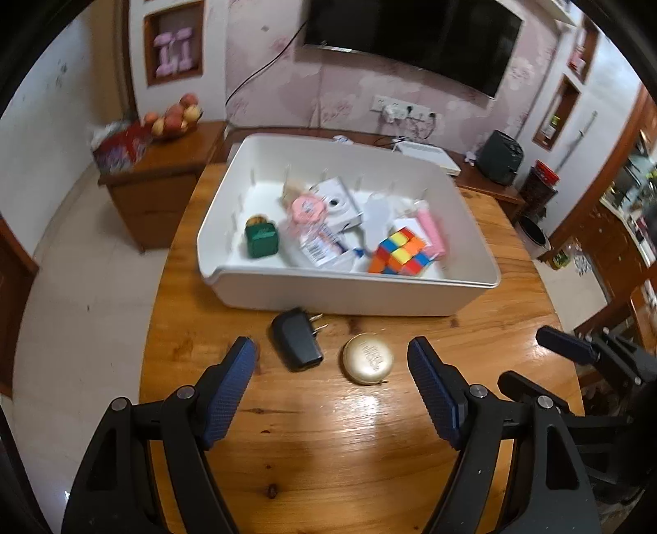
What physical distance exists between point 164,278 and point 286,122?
3.705 ft

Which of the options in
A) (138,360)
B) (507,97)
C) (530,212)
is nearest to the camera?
(138,360)

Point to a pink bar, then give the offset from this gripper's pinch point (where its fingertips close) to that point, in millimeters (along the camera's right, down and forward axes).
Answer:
(433, 230), offset (153, -99, 213)

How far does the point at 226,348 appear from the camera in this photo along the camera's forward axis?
9.09 inches

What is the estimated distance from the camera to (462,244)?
297mm

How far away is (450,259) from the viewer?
32.2cm

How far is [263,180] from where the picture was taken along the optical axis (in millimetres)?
374

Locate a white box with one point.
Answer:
[343, 203]

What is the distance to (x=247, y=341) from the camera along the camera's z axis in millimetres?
105

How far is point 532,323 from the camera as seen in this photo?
30.9 centimetres

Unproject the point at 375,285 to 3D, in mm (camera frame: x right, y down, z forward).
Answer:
(39, 9, 212)

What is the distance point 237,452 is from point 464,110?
1.65 m

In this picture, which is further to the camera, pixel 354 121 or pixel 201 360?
pixel 354 121

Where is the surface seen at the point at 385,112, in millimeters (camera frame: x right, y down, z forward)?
(282, -814, 1060)

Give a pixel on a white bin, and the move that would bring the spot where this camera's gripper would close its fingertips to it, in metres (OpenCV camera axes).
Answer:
[329,294], offset (0.000, -0.017, 0.095)

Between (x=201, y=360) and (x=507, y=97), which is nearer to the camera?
(x=201, y=360)

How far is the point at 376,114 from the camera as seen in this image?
109.7cm

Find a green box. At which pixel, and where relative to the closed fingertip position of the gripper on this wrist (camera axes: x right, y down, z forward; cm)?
[262,240], offset (-7.5, -7.2, 14.5)

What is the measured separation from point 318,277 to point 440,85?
136.8 centimetres

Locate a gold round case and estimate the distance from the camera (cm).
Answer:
(368, 358), 23.1 cm

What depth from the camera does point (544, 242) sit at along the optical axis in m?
1.12

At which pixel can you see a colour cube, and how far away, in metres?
(396, 251), 0.266 metres

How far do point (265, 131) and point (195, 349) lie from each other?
45.88 inches
